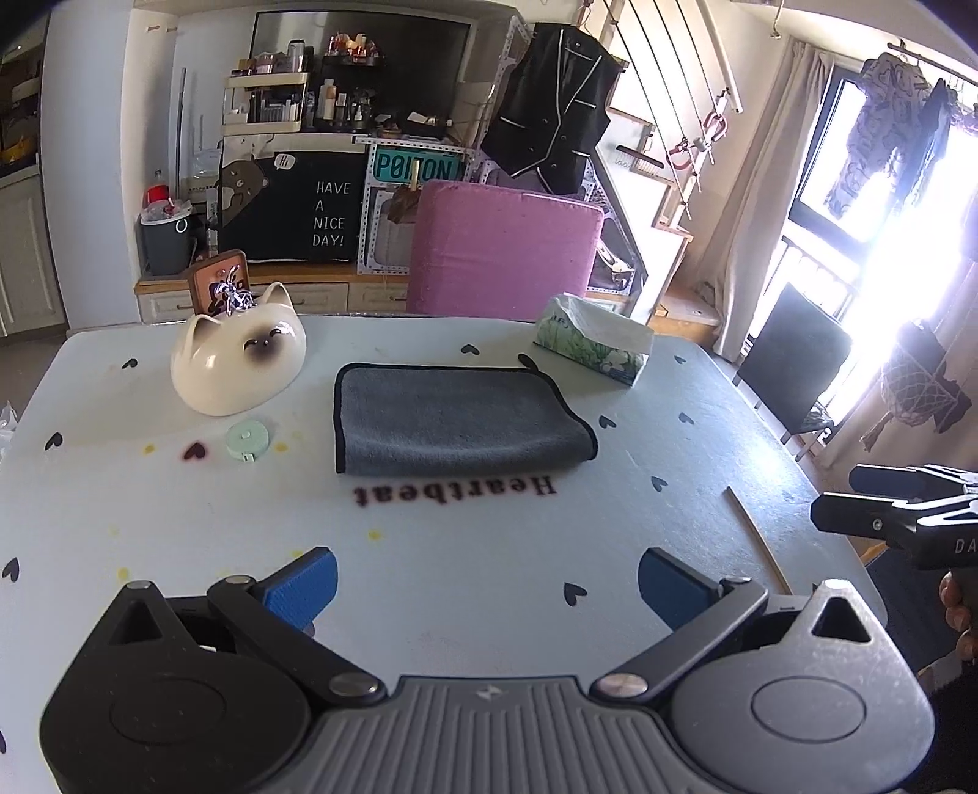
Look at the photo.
Query: Depth estimate for the tissue box at (612, 346), please. (Unit: inches) Digits only.
Result: 25.6
Query: The length of the tissue box at (612, 346) is what (inches)? Digits only.
Result: 6.9
Query: the tissue box at (612, 346) how wide
(Unit: inches) Digits only.
Result: 3.7
Query: camera to the white cat-shaped ceramic bowl at (229, 365) distance pls
(Unit: inches) Digits only.
Result: 17.1
Query: Compute the depth of the grey underside at (409, 422) in camera coordinates. (Unit: inches) Digits only.
Result: 20.2
